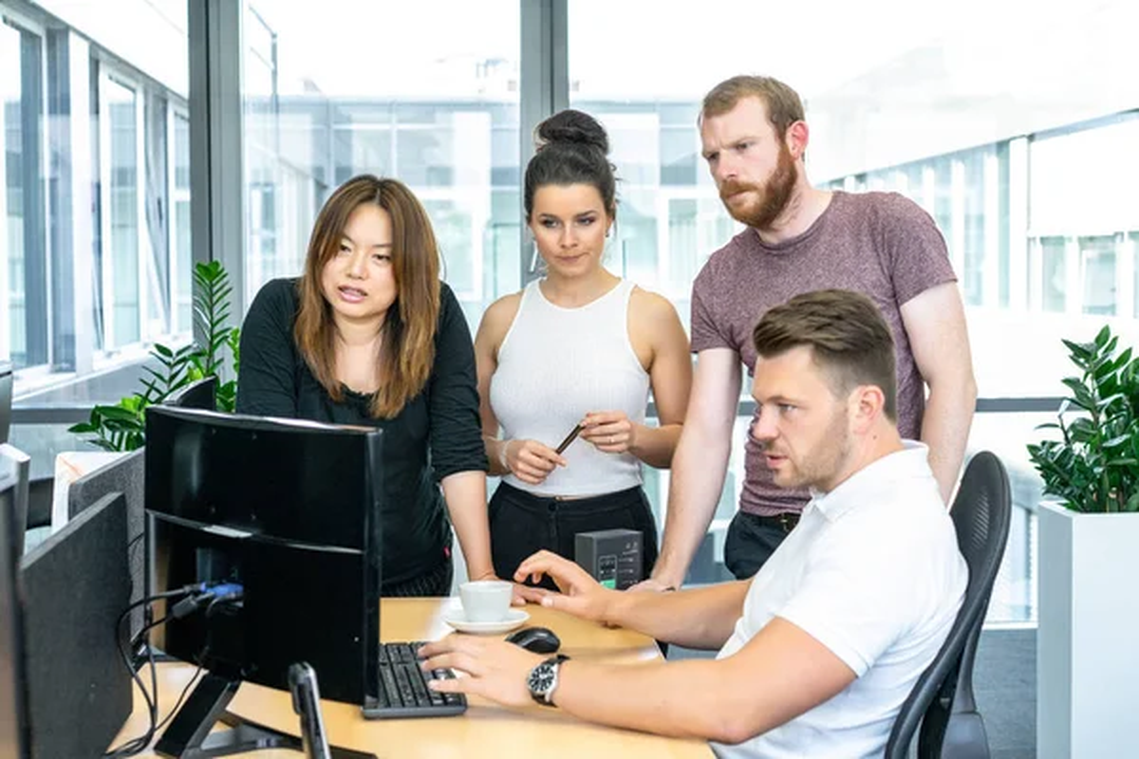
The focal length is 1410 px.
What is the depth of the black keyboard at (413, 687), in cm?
199.1
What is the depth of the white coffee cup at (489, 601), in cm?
232.4
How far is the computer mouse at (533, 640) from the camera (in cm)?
218.2
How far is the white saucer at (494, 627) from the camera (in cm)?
231.6
